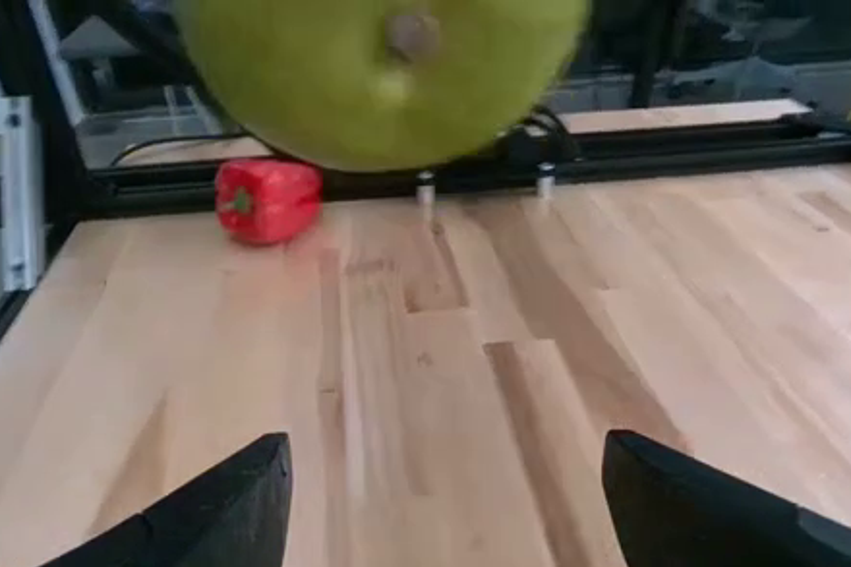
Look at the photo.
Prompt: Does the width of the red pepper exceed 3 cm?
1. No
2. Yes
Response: 2.

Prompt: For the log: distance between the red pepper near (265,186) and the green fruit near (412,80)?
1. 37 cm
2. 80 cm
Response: 1.

